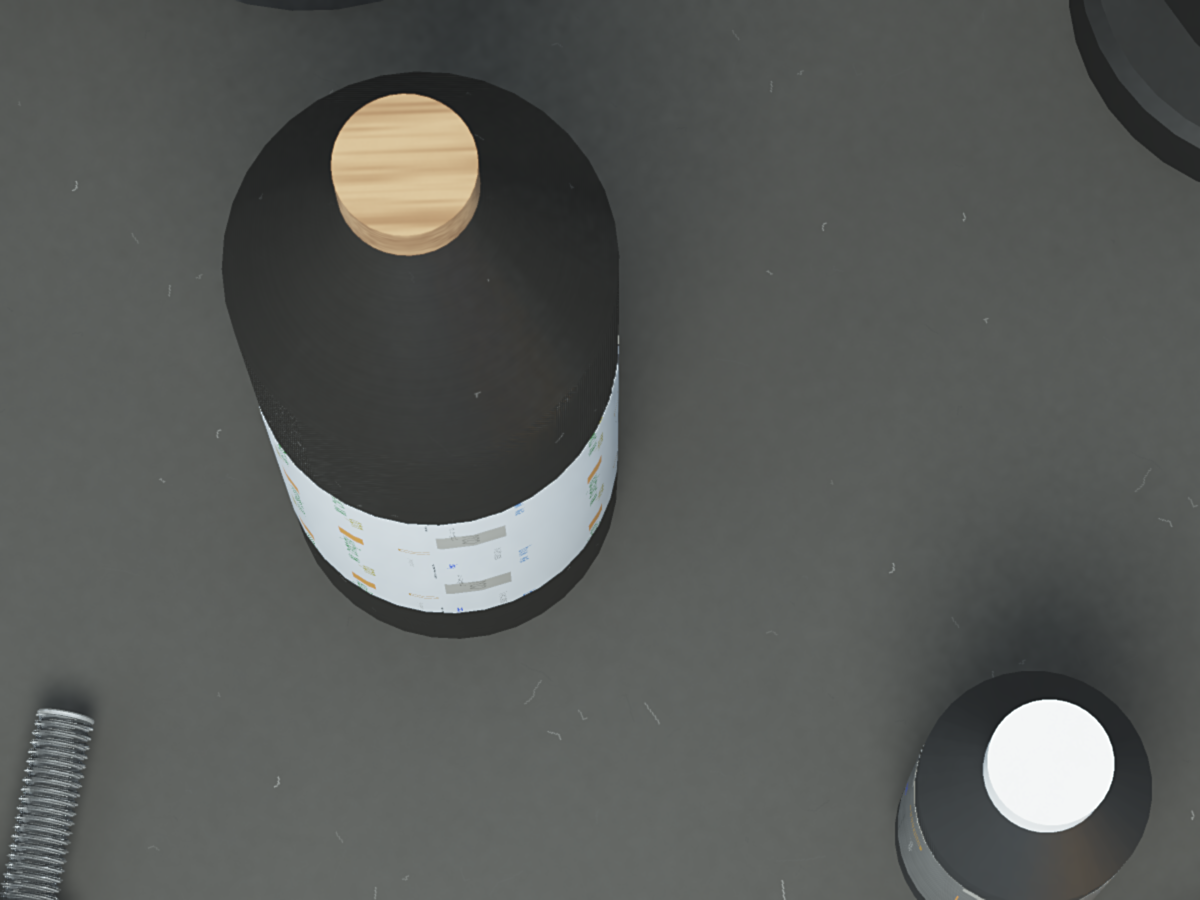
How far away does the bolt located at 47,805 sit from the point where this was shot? It's 1.19 m away.
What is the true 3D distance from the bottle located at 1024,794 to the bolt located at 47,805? ~0.27 m
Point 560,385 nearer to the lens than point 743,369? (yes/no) yes
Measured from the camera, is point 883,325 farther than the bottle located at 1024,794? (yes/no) yes
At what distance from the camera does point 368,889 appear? 1.20 m, roughly.
